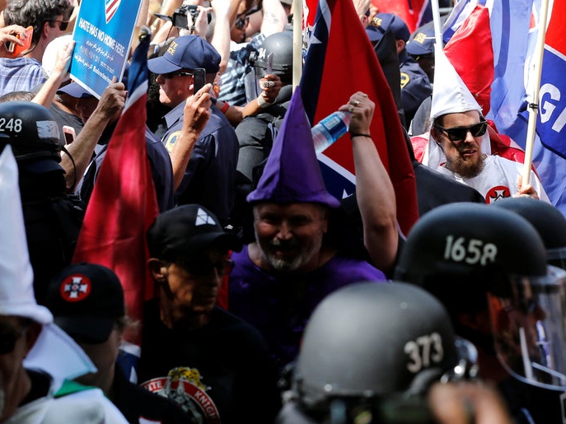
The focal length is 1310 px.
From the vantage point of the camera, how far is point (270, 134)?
716 cm

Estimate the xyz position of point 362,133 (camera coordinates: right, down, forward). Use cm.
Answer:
(29, -29, 486)

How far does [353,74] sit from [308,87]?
0.20 metres

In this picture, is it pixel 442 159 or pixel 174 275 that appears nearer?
pixel 174 275

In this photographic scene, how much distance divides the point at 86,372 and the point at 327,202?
150 centimetres

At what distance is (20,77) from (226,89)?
2.07m

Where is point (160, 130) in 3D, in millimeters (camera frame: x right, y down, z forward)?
(-666, -443, 7092)

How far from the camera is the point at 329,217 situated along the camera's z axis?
4760mm

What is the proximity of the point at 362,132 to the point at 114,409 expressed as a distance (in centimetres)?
200

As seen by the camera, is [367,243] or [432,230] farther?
[367,243]

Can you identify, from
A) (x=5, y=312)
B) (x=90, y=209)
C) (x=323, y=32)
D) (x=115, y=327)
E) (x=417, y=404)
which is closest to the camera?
(x=417, y=404)

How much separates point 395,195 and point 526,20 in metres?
3.53

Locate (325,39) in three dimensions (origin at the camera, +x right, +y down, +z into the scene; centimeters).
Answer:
(18, -72, 543)

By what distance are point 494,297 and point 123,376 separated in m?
1.14

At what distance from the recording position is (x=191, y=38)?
277 inches

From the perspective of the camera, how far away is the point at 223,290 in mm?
4451

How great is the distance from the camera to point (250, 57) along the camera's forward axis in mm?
8371

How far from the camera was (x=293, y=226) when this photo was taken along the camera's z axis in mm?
4455

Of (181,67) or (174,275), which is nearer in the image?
(174,275)

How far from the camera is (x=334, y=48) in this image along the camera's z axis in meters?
5.42

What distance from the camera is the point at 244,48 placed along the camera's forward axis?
28.7ft

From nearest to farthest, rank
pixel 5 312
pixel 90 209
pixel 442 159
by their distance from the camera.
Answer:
pixel 5 312
pixel 90 209
pixel 442 159

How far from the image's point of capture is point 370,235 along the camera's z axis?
466cm
